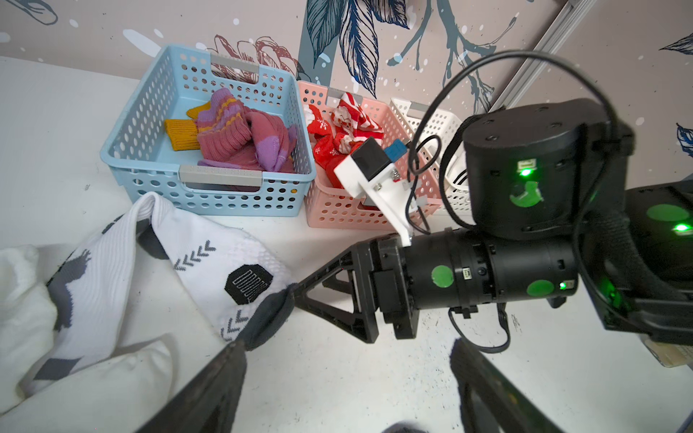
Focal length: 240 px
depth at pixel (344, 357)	10 inches
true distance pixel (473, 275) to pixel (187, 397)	7 inches
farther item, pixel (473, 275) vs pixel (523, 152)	pixel (473, 275)
